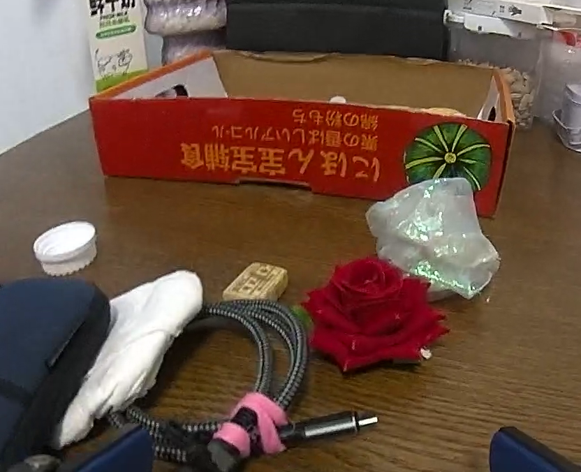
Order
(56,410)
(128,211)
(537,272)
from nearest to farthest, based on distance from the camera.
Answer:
(56,410) → (537,272) → (128,211)

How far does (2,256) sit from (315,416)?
258 mm

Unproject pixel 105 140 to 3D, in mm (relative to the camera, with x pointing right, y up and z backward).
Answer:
(-155, 83, -415)

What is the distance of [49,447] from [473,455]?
163mm

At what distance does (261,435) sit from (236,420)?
11 mm

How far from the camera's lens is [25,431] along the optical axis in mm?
154

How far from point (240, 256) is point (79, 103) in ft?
2.33

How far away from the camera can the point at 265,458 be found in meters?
0.18

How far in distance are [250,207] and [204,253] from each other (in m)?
0.07

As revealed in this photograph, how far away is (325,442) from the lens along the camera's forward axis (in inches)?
7.33

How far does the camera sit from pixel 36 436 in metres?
0.16

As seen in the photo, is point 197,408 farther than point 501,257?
No

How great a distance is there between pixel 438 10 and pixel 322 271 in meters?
0.36

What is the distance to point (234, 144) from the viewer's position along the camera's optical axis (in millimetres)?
380

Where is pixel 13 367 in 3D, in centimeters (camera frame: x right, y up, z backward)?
(-10.5, -4.6, -17.0)

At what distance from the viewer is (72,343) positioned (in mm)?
187

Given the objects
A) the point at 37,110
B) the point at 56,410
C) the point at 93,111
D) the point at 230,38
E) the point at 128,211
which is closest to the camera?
the point at 56,410

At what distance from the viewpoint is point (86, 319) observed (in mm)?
197

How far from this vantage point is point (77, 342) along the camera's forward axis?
189 millimetres

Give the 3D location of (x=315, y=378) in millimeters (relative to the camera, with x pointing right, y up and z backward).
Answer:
(11, -61, -217)

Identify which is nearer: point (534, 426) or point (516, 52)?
point (534, 426)

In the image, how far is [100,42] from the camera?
23.68 inches

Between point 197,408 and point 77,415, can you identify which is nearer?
point 77,415
